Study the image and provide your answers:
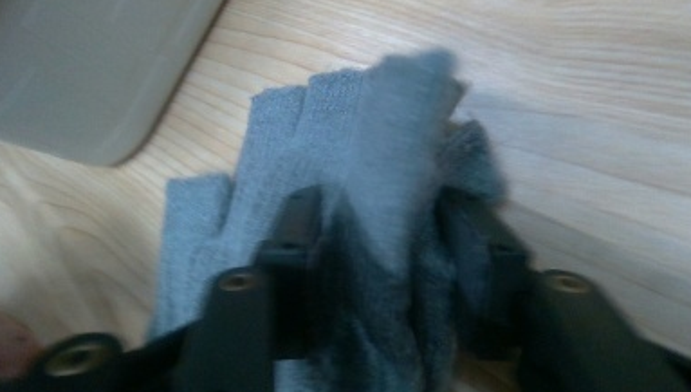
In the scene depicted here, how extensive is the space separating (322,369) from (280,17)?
0.463ft

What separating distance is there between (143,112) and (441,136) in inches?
5.31

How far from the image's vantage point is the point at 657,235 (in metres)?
0.092

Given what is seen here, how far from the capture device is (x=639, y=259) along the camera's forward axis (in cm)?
9.2

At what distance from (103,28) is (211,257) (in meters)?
0.097

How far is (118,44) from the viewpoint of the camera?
149mm

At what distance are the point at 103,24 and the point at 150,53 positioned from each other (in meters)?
0.021

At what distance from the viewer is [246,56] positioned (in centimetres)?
16.8

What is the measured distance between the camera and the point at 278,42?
16.2 centimetres

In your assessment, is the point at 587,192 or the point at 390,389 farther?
the point at 587,192

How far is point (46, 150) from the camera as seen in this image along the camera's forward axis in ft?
0.516

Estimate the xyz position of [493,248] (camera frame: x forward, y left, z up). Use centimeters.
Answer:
(7.1, -2.7, -0.9)

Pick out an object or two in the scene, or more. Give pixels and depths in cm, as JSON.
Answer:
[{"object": "grey glove", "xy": [356, 167], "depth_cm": 9.6}]

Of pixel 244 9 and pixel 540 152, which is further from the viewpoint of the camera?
pixel 244 9

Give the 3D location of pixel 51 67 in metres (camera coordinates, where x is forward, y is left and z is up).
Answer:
(0.134, 0.102, 0.044)

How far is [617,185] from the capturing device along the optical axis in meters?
0.098

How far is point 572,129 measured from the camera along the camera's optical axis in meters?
0.106
